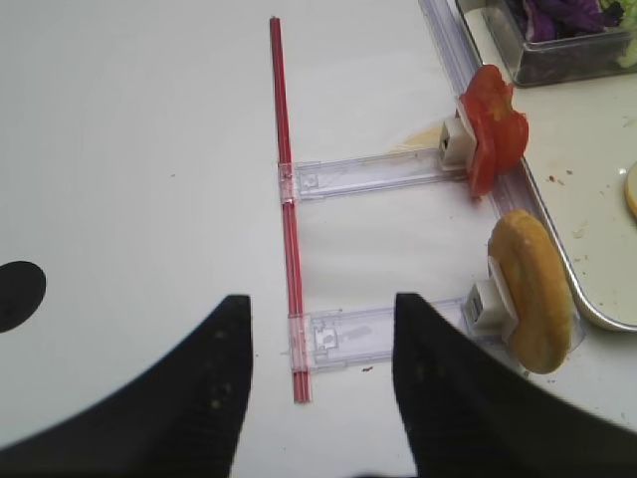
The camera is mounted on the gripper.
> How far away does the tomato slices @ (494, 136) sit from the point where this was shot in cm?
The distance between the lens and the tomato slices @ (494, 136) is 36.0 cm.
> Which of the spot at (232, 104) or the spot at (291, 204) is the shorter distance from the camera?
Of the spot at (232, 104) and the spot at (291, 204), the one in front from the camera's view is the spot at (291, 204).
> Let me know how far beyond the spot at (41, 364) the spot at (536, 59) sits along the viewing direction. I need it in cm.
Relative to the camera, the spot at (536, 59) is deeper than the spot at (41, 364) by 6.9 cm.
> delta depth the spot at (389, 26) vs the spot at (313, 296) in cm?
From the viewpoint, the spot at (389, 26) is farther than the spot at (313, 296) by approximately 15.5 cm.
> What's the camera depth reading for the spot at (178, 121) in cm?
The depth of the spot at (178, 121) is 46.4 cm.
